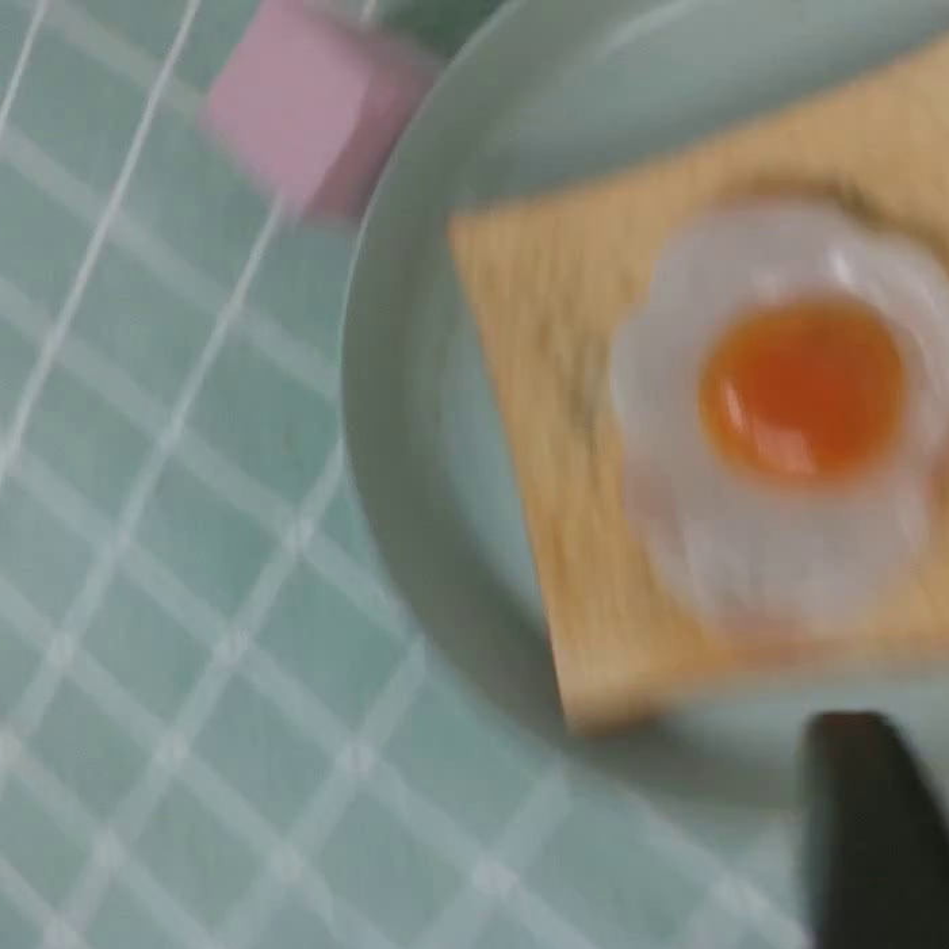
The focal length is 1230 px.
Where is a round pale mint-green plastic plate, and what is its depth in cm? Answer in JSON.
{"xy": [582, 85], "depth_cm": 25.6}
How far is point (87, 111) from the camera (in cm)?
33.4
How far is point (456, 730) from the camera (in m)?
0.305
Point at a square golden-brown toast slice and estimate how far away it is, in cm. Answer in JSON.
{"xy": [919, 140], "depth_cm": 21.0}
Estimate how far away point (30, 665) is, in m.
0.369
